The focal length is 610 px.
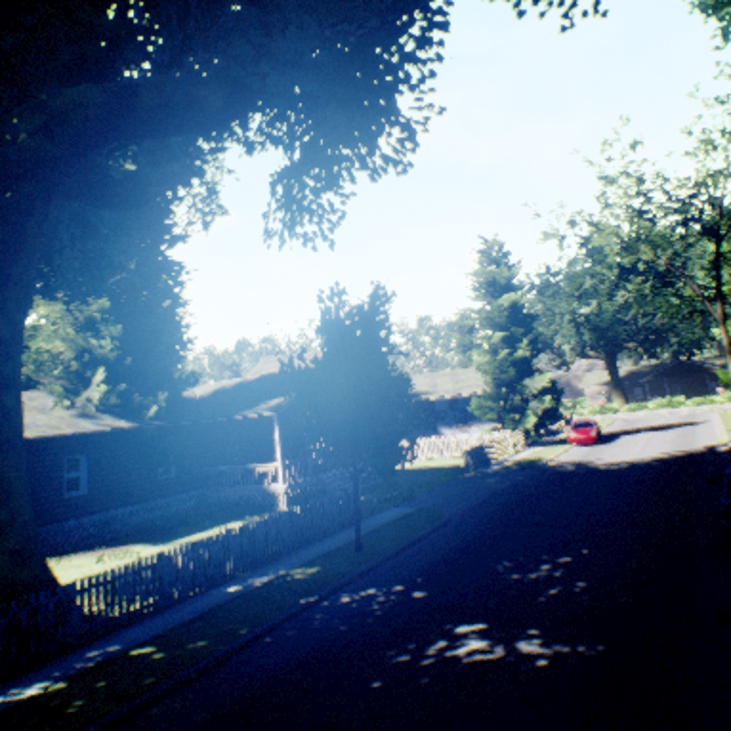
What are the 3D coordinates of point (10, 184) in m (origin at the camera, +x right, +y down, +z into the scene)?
(-8.05, -4.10, 12.82)

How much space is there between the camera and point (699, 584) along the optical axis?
13.2 metres

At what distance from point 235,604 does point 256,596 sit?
1.97 feet

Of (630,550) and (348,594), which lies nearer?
(348,594)

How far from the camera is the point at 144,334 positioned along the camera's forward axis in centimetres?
3009

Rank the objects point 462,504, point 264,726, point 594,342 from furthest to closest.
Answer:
point 594,342, point 462,504, point 264,726

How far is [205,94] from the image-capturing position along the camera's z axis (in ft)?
48.4

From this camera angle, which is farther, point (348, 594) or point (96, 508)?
point (96, 508)

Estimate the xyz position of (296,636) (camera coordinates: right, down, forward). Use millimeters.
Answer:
(-1389, 5066, 12567)

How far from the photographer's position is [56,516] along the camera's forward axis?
24.4 m

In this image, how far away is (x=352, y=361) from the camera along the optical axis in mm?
17955

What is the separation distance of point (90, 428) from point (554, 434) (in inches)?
1632

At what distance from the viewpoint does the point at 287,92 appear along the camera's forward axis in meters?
13.8

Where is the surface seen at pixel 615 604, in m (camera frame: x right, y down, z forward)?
(4.60, 4.31, 12.60)

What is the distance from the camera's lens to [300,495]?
33.8m

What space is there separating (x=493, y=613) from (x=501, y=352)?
3480 cm

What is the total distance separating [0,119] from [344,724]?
14.0 meters

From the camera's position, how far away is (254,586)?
52.5ft

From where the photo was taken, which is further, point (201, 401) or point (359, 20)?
point (201, 401)

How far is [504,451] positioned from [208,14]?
113 feet

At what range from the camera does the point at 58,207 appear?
21.5m

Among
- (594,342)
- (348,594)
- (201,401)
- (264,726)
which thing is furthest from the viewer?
(594,342)

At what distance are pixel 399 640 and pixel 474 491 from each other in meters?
16.8
